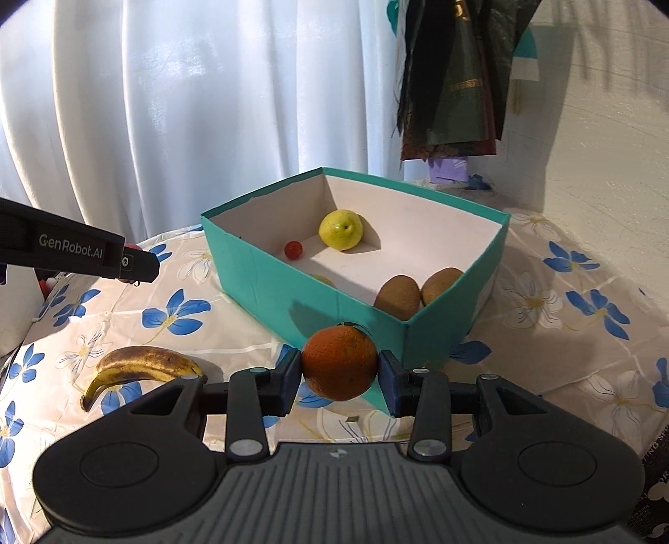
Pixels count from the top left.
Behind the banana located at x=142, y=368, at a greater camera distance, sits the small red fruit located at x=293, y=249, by 0.174m.
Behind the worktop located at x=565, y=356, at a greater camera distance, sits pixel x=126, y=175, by 0.246m.
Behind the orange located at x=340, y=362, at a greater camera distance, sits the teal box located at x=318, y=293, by 0.102m.
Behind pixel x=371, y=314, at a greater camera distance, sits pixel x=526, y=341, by 0.096m.
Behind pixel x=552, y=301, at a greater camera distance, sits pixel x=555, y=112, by 0.062m.
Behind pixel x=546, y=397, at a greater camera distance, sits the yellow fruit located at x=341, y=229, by 0.188m.
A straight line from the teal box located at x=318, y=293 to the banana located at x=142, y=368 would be 0.208m long.
